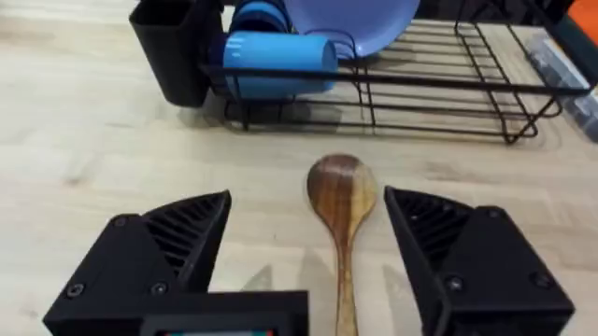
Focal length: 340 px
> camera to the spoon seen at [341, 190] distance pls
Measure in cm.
33.9 cm
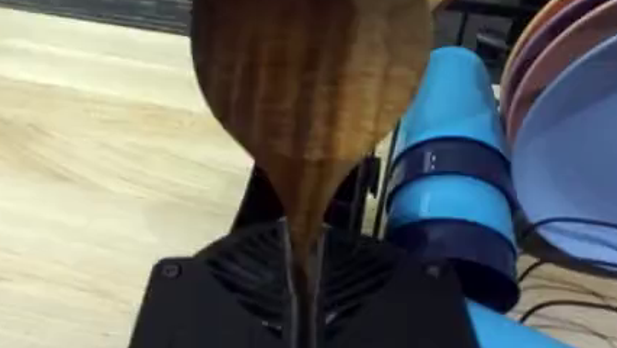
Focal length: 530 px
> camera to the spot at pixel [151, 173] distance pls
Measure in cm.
42.0 cm
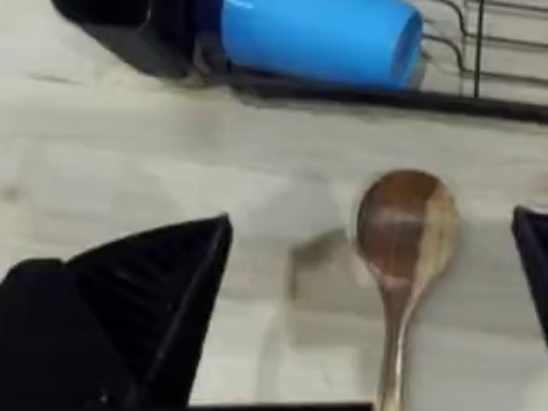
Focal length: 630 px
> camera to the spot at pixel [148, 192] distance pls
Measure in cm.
45.6 cm
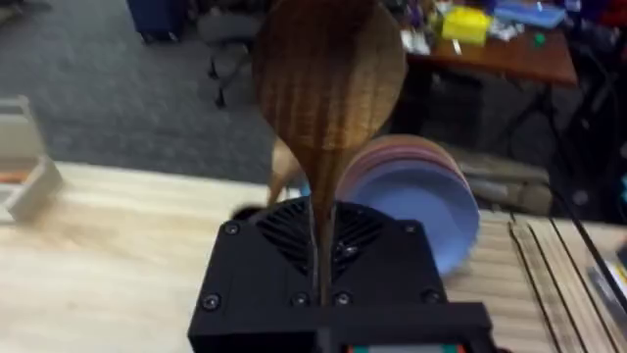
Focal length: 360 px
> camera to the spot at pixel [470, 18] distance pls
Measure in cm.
153.0 cm
